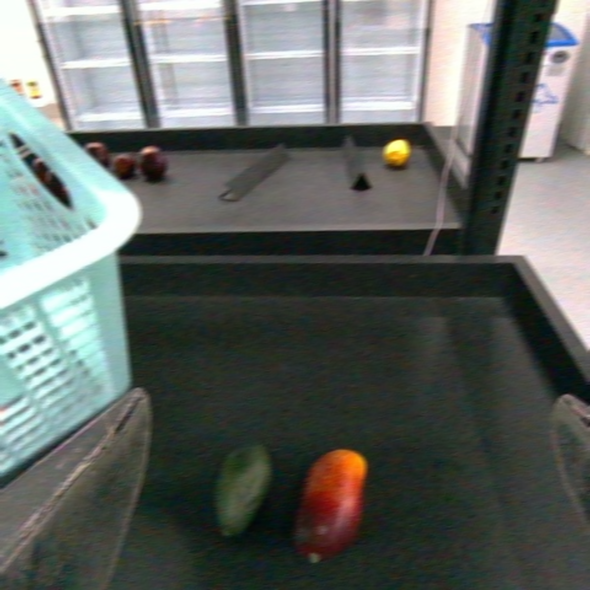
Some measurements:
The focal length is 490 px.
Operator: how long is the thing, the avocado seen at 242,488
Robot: 9.5 centimeters.
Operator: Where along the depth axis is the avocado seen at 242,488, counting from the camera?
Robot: 49.2 centimeters.
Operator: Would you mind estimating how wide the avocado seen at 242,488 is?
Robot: 5.3 centimeters.
